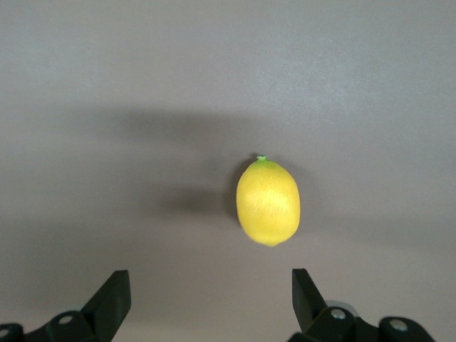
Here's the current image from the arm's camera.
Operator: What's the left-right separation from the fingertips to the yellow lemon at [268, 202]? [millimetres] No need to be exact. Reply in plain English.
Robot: Should be 44 millimeters to the right.
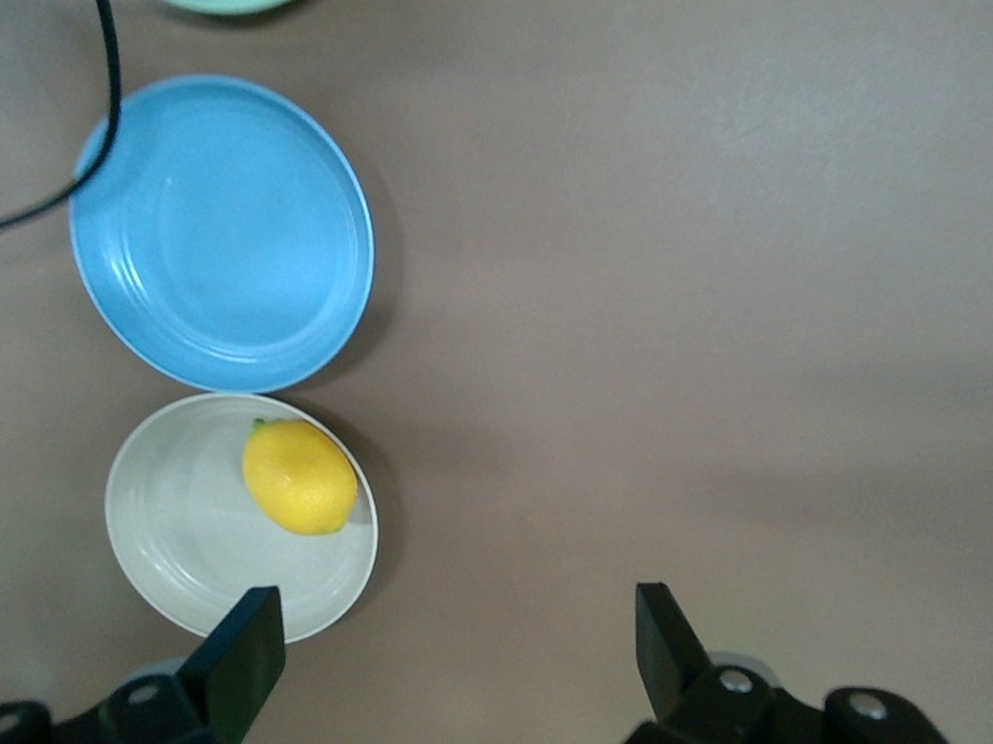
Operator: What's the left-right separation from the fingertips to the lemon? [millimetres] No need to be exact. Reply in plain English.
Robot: Should be 112 millimeters to the left.
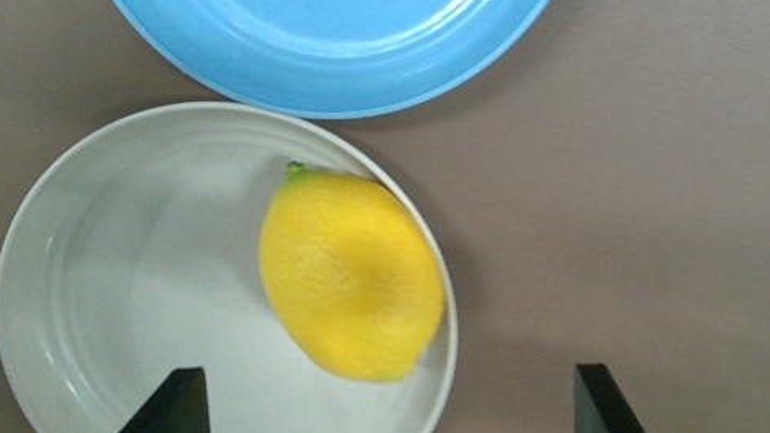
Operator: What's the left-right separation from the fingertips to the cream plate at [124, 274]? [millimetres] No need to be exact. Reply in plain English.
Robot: Should be 123 millimeters to the left.
